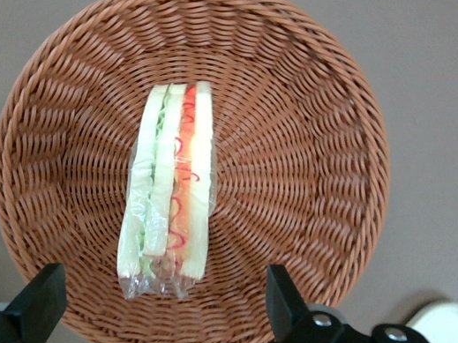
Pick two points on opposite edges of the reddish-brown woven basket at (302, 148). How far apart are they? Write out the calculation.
True span ≈ 28.9 cm
Edges: (23, 274), (355, 64)
Apparent span = √((355 − 23)² + (274 − 64)²) = 393 px
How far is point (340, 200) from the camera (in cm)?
27.7
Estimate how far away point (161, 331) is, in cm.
28.4
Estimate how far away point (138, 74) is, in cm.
28.4
